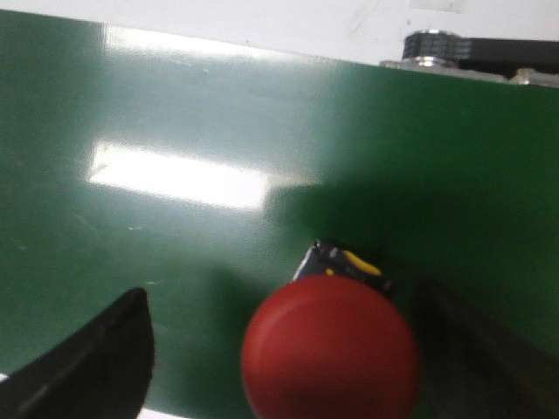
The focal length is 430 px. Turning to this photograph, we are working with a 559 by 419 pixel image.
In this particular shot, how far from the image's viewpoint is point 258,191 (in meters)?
0.17

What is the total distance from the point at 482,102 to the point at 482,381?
0.381 feet

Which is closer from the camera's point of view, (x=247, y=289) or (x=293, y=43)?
(x=247, y=289)

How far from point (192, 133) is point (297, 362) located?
11.0cm

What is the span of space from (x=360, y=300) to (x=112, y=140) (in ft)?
0.42

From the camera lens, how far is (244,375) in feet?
0.32

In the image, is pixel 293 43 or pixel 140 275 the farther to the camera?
pixel 293 43

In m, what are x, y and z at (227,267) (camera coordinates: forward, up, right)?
(0.172, -0.027, -0.020)

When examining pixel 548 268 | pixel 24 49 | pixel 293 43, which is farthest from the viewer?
pixel 293 43

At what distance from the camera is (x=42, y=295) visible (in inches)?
7.02

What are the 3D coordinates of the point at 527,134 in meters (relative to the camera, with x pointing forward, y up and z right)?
(0.162, 0.024, 0.094)

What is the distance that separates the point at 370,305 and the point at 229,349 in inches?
3.60

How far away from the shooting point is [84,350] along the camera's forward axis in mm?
82

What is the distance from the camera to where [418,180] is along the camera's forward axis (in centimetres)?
16.6

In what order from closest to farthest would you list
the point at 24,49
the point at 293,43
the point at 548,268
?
the point at 548,268 < the point at 24,49 < the point at 293,43

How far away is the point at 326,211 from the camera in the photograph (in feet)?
0.56

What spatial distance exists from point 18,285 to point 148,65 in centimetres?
10.6

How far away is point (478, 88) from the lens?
0.16m

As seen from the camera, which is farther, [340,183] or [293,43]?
[293,43]

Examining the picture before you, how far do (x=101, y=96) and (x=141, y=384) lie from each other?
4.75 inches

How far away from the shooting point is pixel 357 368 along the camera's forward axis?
90 millimetres

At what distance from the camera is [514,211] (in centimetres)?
16.3

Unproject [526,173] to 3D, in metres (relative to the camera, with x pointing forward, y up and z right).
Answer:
(0.162, 0.010, 0.093)
